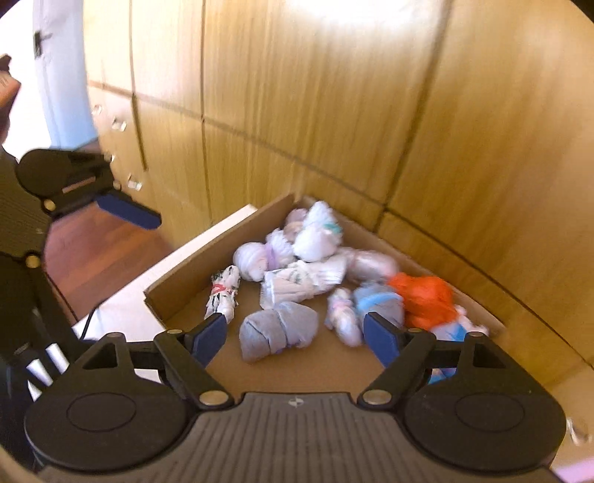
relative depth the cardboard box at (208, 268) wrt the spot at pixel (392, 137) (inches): 1.7
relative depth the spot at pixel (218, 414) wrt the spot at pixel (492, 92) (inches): -3.4
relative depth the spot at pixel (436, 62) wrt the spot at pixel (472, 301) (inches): -3.0
